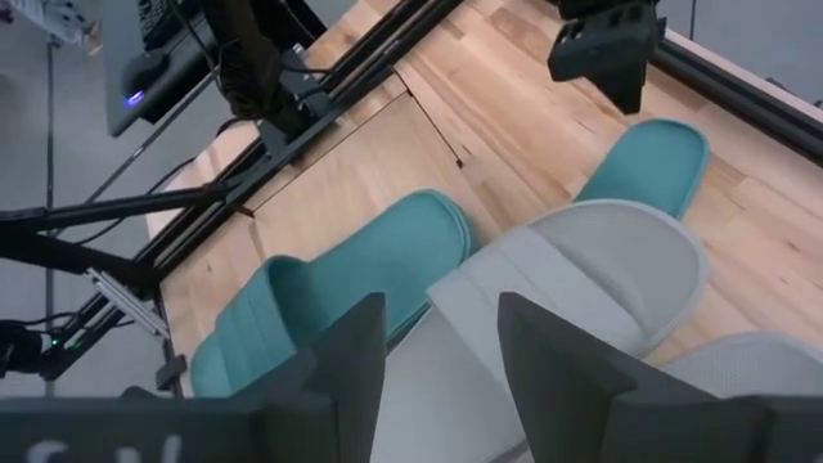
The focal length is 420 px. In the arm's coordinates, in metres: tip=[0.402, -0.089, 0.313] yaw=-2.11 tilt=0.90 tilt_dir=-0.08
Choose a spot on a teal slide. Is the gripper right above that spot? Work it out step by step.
Teal slide: pixel (416, 242)
Where the gripper would land: (600, 385)
Error right in the image ≈ -0.085 m
Error up in the image ≈ 0.088 m
Image right, in the arm's axes = (cos(yaw), sin(yaw)) = (cos(-2.11), sin(-2.11)) = (-0.513, -0.858)
Image up, in the arm's axes = (-sin(yaw), cos(yaw)) = (0.858, -0.513)
Move = error right * image right + error up * image up = -0.085 * (-0.513, -0.858) + 0.088 * (0.858, -0.513) = (0.119, 0.028) m
New position = tip + move = (0.402, -0.089) + (0.119, 0.028) = (0.521, -0.061) m
Length of the move = sqrt(0.119^2 + 0.028^2) = 0.122 m
Lined up (within 0.02 m)? 0.122 >= 0.02, so no
